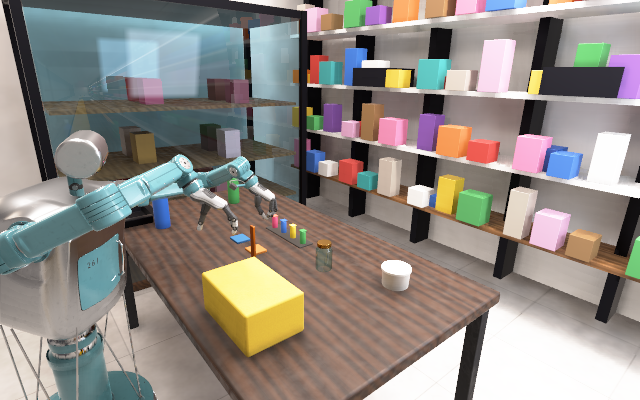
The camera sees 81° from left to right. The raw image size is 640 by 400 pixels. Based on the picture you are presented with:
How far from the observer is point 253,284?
1159mm

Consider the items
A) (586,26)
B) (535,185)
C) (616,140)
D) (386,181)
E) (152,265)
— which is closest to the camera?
(152,265)

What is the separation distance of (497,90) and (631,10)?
71.1 centimetres

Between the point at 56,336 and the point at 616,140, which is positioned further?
the point at 616,140

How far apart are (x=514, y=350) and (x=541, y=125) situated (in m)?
1.453

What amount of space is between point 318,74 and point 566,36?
200.3 centimetres

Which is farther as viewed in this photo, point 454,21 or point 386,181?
point 386,181

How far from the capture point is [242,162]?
1.439 metres

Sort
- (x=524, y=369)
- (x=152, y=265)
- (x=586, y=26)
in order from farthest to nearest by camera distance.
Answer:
(x=586, y=26) → (x=524, y=369) → (x=152, y=265)

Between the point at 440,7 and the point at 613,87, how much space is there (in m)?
1.143

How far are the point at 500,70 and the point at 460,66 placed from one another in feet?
2.247

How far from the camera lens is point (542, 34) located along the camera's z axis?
2.245 metres

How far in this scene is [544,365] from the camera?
209.5cm

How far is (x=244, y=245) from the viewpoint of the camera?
174.3cm

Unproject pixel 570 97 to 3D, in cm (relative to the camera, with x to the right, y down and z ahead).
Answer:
(134.0, -54.8, 200.6)

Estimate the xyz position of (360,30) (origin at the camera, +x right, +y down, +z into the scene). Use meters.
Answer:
(0.330, -1.380, 3.053)

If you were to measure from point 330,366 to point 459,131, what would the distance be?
1961 mm

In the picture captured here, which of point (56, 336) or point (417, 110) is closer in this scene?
point (56, 336)

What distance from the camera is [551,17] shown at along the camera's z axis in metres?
2.199

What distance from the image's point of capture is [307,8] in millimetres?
3574

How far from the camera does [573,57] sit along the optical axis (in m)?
2.305

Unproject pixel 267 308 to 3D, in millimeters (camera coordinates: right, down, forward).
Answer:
(-147, 303, 1048)

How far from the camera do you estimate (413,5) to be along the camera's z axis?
2716 millimetres
